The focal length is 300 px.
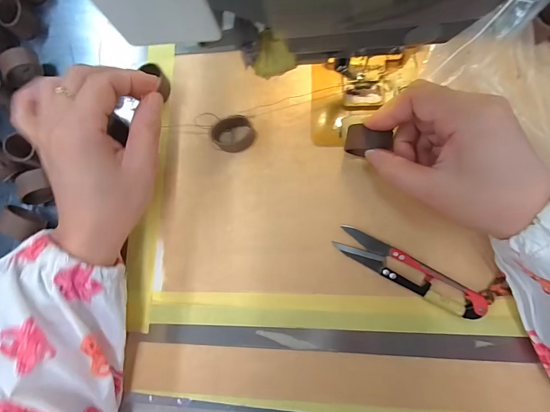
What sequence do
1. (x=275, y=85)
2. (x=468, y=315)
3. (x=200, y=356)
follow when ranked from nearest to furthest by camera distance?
(x=468, y=315), (x=200, y=356), (x=275, y=85)

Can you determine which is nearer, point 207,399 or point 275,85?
point 207,399

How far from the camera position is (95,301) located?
185 mm

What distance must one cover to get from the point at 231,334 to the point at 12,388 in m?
0.125

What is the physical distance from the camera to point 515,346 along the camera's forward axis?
7.94 inches

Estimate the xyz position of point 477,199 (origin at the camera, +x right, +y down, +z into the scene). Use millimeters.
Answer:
(110, -3, 165)

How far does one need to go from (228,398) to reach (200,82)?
0.247 metres

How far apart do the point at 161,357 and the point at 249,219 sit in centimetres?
12.3

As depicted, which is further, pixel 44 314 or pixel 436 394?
pixel 436 394

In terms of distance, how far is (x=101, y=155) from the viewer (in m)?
0.178

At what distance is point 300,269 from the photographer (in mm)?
227

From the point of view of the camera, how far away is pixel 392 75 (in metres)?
0.236

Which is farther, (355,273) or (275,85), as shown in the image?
(275,85)

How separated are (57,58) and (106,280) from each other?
233 mm

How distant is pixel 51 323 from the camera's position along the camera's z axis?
173 mm

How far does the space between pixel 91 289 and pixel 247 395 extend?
13.0 cm

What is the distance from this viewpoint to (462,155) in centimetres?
16.1

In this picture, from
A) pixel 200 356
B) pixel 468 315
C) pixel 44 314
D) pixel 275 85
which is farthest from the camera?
pixel 275 85

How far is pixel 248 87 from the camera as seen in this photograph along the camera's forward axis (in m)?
0.250

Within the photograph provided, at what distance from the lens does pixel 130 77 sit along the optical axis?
0.633 ft

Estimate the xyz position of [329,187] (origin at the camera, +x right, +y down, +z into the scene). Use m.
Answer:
(0.041, -0.014, 0.229)

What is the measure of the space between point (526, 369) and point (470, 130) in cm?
16.6

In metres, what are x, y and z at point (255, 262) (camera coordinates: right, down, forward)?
(-0.015, 0.043, 0.231)
